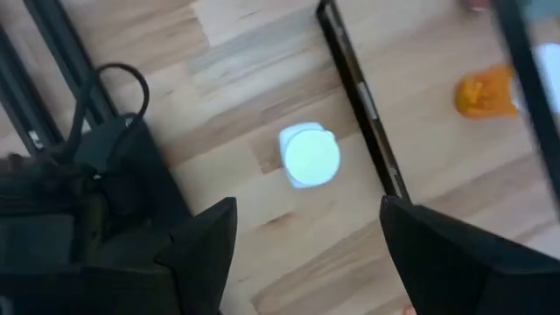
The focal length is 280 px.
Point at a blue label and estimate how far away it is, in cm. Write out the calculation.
Location: (308, 156)
Edges: (282, 160), (338, 148)
Span in pixels = sqrt((338 - 282)^2 + (160 - 148)^2) = 57 px
Physical span: about 4.1 cm
Depth = focal length * physical span / span in pixels = 280 * 4.1 / 57 = 20.1 cm
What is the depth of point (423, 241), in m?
0.08
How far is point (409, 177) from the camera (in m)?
0.25
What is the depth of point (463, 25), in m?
0.24
